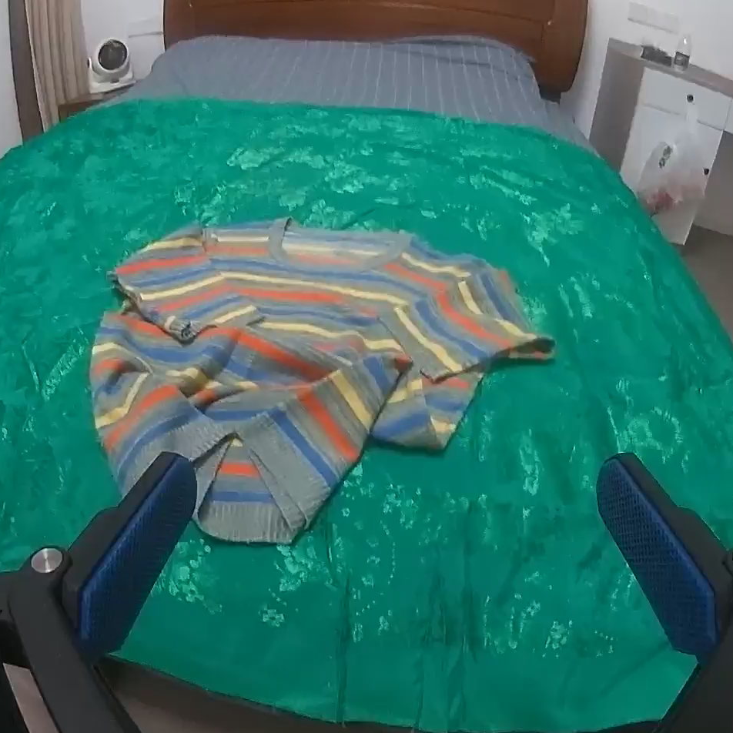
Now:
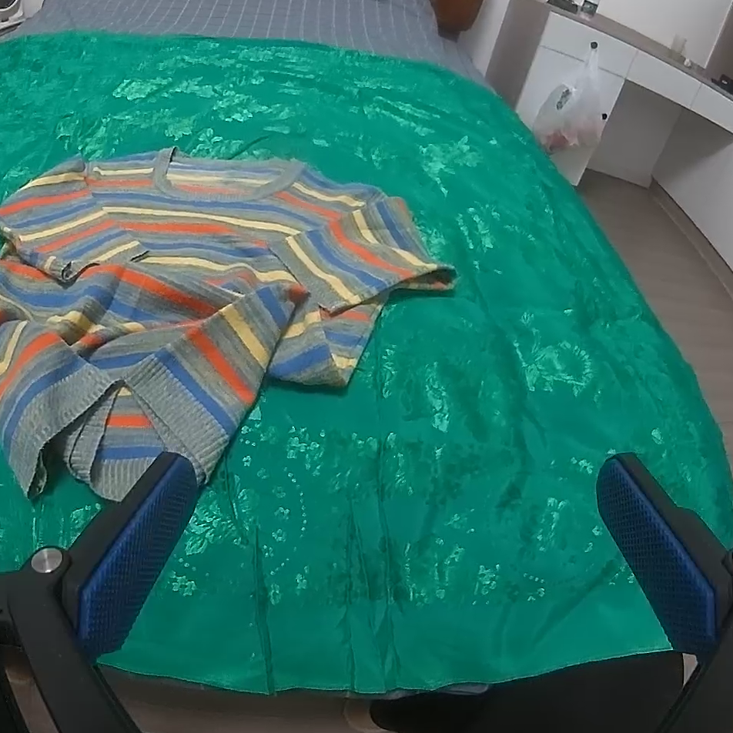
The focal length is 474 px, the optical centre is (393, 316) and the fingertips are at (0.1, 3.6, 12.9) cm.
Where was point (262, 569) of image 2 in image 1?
[349, 609]
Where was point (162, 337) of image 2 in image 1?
[275, 396]
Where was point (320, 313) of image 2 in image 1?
[423, 381]
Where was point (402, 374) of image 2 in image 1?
[497, 439]
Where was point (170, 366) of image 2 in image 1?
[281, 423]
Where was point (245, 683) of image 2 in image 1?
[316, 710]
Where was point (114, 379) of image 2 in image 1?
[227, 431]
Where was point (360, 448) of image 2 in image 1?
[452, 506]
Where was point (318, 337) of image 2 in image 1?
[419, 403]
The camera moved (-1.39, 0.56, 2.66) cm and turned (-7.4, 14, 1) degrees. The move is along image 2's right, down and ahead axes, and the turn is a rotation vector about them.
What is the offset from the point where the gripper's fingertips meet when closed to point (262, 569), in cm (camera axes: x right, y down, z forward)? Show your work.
In image 1: (349, 609)
Lens distortion: too large to triangulate
Depth by eye ≈ 25.2 cm
Right of the camera ≈ -8.0 cm
Down from the camera ≈ 15.4 cm
Offset = (right, down, depth) − fingertips = (-8.0, 15.4, 25.2) − (0.1, 3.6, 12.9) = (-8.1, 11.8, 12.3) cm
Between the fingers? no
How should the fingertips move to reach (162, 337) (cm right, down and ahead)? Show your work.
In image 1: (275, 396)
Lens distortion: too large to triangulate
Depth by eye ≈ 32.2 cm
Right of the camera ≈ -17.1 cm
Down from the camera ≈ 1.5 cm
Offset = (right, down, depth) − fingertips = (-17.1, 1.5, 32.2) − (0.1, 3.6, 12.9) = (-17.2, -2.1, 19.3) cm
Between the fingers? no
